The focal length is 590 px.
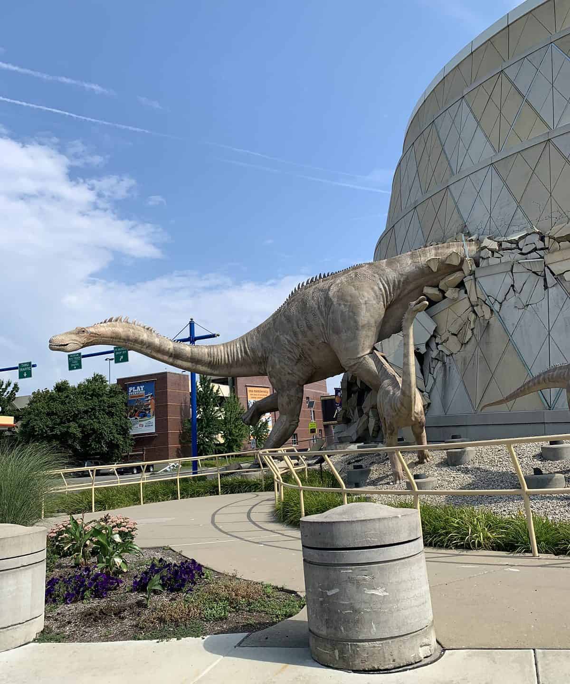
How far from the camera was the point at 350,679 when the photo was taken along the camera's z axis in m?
3.37

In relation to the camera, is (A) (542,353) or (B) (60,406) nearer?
(A) (542,353)

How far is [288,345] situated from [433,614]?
1114 centimetres

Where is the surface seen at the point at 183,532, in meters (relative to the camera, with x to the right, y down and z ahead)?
(-1.57, 2.93, 9.11)

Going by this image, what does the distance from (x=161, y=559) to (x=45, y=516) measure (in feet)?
14.7

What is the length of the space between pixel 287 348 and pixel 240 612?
10701mm

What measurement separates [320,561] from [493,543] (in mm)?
3656

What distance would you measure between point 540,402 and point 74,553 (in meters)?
12.0

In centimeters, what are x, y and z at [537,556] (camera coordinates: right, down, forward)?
(250, 212, 586)

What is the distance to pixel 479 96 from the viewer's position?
808 inches

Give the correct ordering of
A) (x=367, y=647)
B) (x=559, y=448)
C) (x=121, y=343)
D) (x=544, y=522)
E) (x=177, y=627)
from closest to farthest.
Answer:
1. (x=367, y=647)
2. (x=177, y=627)
3. (x=544, y=522)
4. (x=559, y=448)
5. (x=121, y=343)

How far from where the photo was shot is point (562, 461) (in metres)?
10.5

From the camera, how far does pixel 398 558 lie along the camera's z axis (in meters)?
3.64

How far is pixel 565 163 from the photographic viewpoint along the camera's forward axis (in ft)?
55.3

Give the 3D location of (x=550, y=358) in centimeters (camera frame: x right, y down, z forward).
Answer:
(663, 41, 1480)

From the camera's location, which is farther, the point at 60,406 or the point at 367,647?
the point at 60,406

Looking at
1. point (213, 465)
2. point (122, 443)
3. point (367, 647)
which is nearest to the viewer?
point (367, 647)

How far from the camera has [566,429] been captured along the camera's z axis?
551 inches

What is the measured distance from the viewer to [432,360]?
17297 millimetres

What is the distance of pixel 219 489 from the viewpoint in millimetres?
14484

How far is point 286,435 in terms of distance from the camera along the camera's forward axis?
50.9 feet

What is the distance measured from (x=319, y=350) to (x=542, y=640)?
11401 mm

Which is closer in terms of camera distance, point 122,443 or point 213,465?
point 213,465
